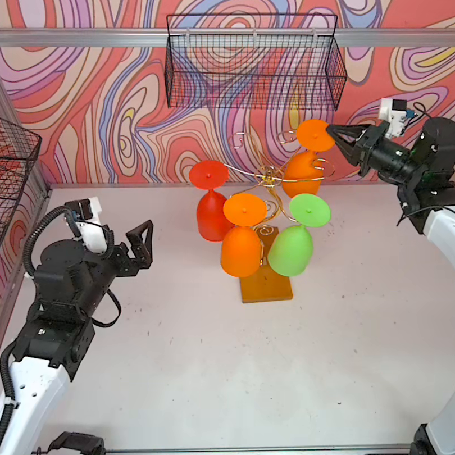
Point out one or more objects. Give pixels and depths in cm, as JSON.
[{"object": "green wine glass", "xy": [290, 249], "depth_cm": 80.0}]
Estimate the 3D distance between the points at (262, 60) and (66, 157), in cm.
61.9
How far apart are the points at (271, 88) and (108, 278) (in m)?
0.678
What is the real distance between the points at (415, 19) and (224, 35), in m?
0.437
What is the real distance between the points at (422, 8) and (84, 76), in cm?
80.3
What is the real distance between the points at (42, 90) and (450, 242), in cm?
96.7
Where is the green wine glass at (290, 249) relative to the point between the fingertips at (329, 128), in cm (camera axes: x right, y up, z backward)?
-7.2, -23.2, -1.5
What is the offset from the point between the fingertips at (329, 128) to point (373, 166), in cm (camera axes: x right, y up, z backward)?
6.6, -8.0, 4.9
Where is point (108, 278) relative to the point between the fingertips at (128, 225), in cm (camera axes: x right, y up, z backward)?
-0.8, -8.2, 10.6
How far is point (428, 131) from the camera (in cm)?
63.7
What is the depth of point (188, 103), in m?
1.090
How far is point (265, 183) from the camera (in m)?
0.806
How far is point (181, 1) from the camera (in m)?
0.897
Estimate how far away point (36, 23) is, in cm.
92.1
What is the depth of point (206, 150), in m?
1.198
